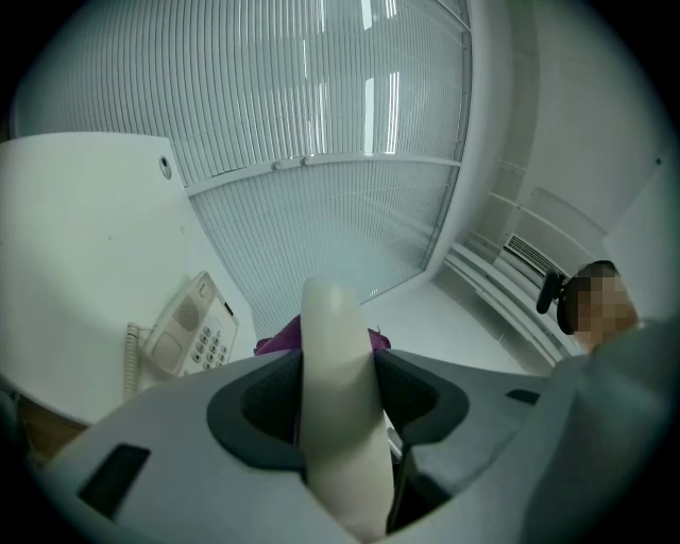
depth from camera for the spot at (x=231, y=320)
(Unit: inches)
about 13.6 inches
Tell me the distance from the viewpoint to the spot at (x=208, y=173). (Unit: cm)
about 38.8 centimeters
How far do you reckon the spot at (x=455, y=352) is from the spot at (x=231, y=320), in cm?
about 165.0 centimeters
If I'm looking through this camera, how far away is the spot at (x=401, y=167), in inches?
about 29.6 inches
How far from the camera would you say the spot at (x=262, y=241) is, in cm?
about 65.5 centimeters
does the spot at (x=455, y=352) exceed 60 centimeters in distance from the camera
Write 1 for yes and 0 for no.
1
